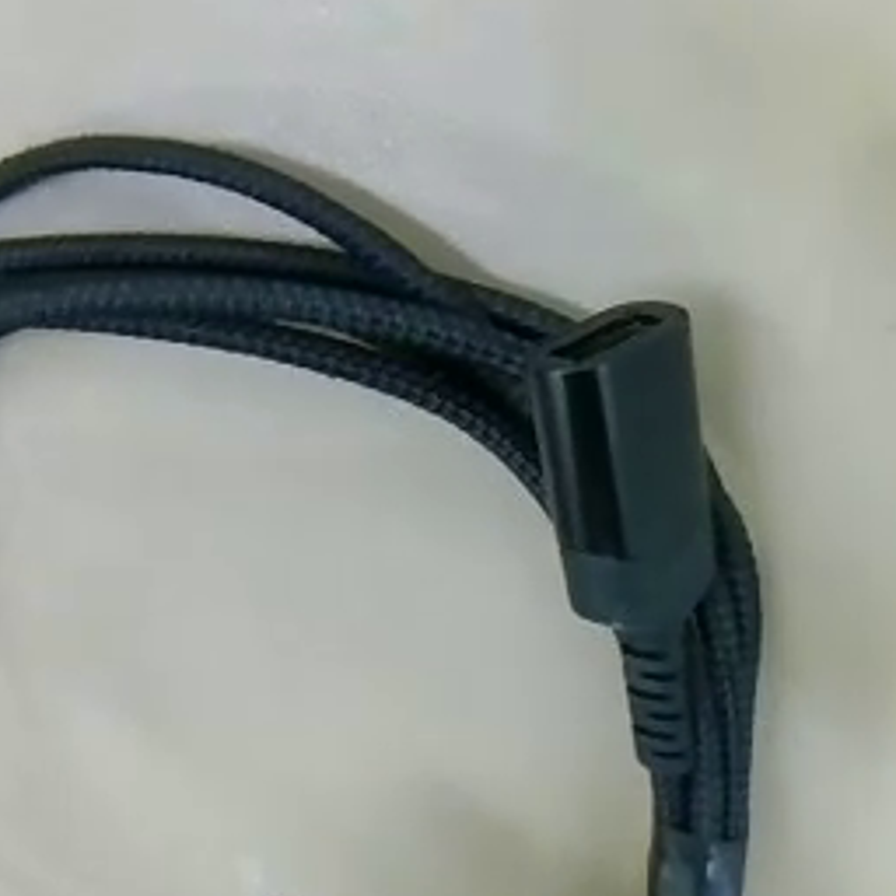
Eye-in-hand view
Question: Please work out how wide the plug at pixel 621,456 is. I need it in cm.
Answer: Best guess: 1.6 centimeters.

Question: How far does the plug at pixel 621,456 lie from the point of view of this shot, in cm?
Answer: It's roughly 12.1 centimeters from the lens.

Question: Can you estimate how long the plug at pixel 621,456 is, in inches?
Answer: About 1.3 inches, I think.

